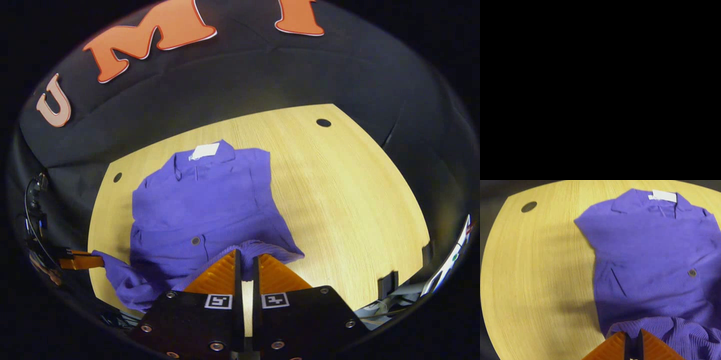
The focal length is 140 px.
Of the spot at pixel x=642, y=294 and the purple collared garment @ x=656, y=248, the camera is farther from the purple collared garment @ x=656, y=248.
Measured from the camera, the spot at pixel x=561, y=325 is twenty-six centimetres away.
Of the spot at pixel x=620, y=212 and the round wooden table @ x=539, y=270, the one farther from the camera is the spot at pixel x=620, y=212.
